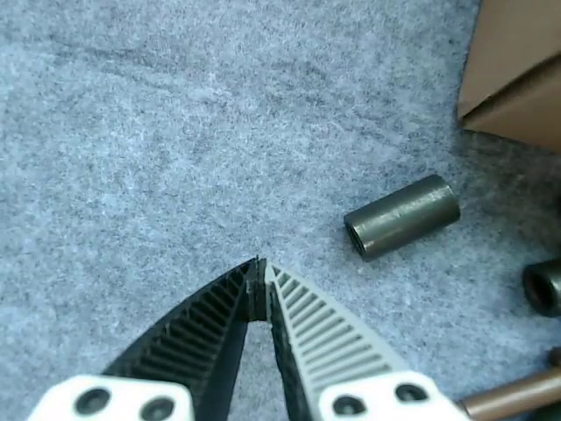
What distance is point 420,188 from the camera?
0.414 ft

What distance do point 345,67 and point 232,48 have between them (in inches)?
1.61

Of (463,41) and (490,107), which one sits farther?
(463,41)

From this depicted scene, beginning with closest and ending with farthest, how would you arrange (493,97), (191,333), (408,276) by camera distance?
(191,333) → (493,97) → (408,276)

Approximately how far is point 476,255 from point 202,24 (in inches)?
4.97

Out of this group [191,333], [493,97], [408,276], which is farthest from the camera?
[408,276]

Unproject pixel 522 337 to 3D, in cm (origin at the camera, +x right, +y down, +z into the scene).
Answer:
(8.3, 4.4, 13.6)

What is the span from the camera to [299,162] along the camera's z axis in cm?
13.9

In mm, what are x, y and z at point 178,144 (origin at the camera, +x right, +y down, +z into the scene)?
(-36, -23, 140)

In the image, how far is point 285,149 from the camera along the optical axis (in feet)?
0.457

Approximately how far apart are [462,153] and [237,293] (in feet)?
0.300

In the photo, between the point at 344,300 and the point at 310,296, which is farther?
the point at 344,300

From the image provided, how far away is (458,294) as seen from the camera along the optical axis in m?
0.137

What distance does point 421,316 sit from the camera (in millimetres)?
137

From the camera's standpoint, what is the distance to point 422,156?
13.9cm

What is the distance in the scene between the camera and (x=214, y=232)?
0.138 meters

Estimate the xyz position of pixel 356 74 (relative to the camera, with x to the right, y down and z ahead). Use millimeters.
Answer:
(27, -48, 141)

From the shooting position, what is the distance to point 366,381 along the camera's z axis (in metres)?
0.075

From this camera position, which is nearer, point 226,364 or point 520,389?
point 226,364

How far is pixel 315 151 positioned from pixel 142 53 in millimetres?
72

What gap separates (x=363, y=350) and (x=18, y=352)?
122 mm

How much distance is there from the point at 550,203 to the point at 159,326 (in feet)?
0.438

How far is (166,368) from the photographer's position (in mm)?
82
